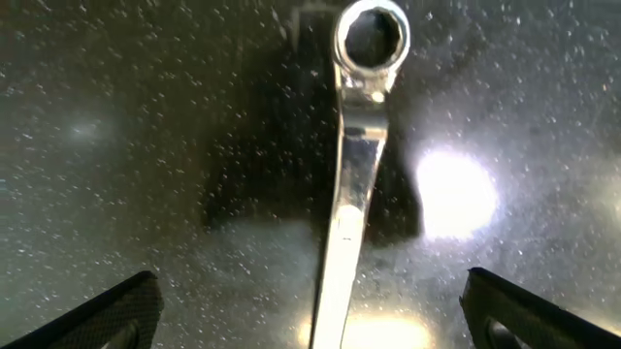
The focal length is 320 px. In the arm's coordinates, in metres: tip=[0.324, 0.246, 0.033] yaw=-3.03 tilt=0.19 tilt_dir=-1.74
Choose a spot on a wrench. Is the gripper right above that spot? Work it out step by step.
Wrench: pixel (354, 166)
Going straight down, the gripper lands at: (305, 249)
Offset right in the image ≈ 0.015 m
Offset up in the image ≈ 0.037 m
Image right, in the arm's axes = (cos(yaw), sin(yaw)) = (cos(-3.03), sin(-3.03)) = (-0.994, -0.111)
Image up, in the arm's axes = (-sin(yaw), cos(yaw)) = (0.111, -0.994)
Move = offset right * image right + offset up * image up = 0.015 * (-0.994, -0.111) + 0.037 * (0.111, -0.994) = (-0.011, -0.038) m
New position = tip + move = (0.324, 0.246) + (-0.011, -0.038) = (0.313, 0.208) m
Distance to move = sqrt((-0.011)^2 + (-0.038)^2) = 0.040 m
Lined up (within 0.02 m)? 0.040 >= 0.02, so no
